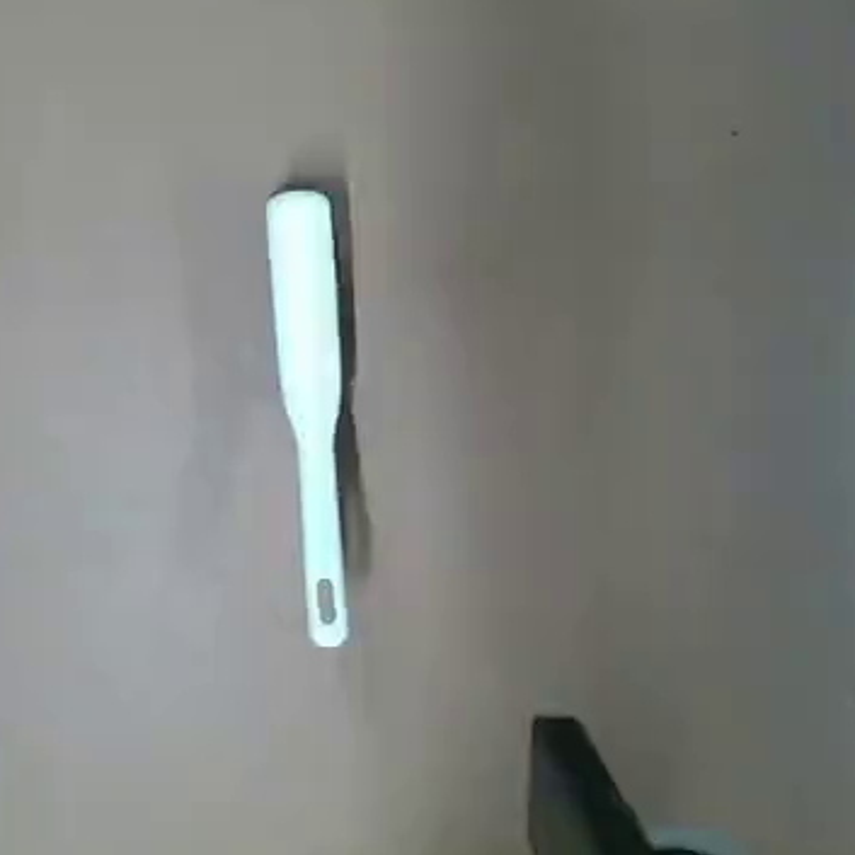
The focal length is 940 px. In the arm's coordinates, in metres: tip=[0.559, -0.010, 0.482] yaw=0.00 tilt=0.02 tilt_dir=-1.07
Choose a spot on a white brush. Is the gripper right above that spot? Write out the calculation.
White brush: at (301, 257)
Going straight down, the gripper lands at: (302, 410)
Error right in the picture ≈ 0.001 m
Error up in the picture ≈ 0.093 m
Picture right, in the arm's axes = (cos(yaw), sin(yaw)) = (cos(0.00), sin(0.00)) = (1.000, 0.000)
Picture up, in the arm's axes = (-sin(yaw), cos(yaw)) = (0.000, 1.000)
Move = error right * picture right + error up * picture up = 0.001 * (1.000, 0.000) + 0.093 * (0.000, 1.000) = (0.001, 0.093) m
Target = tip + move = (0.559, -0.010) + (0.001, 0.093) = (0.560, 0.083) m
Length of the move = sqrt(0.001^2 + 0.093^2) = 0.093 m
Lined up (within 0.02 m)? 0.093 >= 0.02, so no
